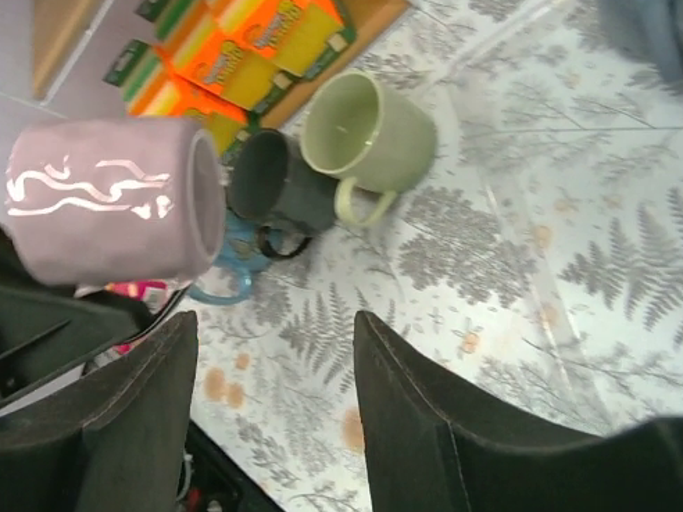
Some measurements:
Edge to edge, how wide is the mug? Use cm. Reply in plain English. From the image, the width of the mug is estimated at 10.4 centimeters.
